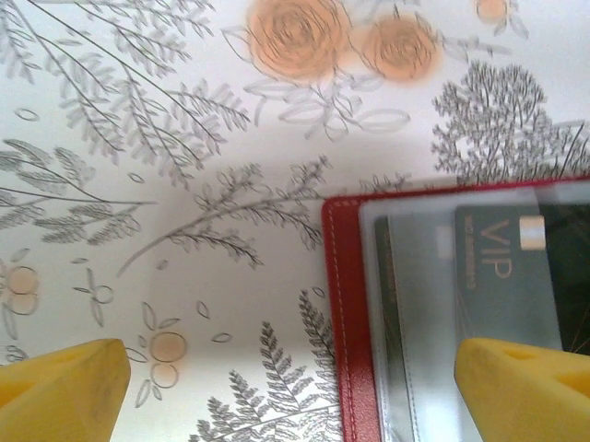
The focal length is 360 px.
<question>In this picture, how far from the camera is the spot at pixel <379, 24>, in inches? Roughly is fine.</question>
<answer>The camera is 6 inches from the spot at pixel <379, 24>.</answer>
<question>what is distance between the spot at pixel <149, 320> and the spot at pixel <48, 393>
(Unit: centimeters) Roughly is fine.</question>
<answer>I'd say 6 centimeters.</answer>
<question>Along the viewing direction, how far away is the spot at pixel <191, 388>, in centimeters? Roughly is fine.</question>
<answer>Maybe 13 centimeters.</answer>
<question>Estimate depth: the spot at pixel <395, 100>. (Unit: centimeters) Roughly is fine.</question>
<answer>About 14 centimeters from the camera.</answer>
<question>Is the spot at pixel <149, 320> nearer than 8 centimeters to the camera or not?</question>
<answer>nope</answer>
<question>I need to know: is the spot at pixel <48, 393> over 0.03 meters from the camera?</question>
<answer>yep</answer>
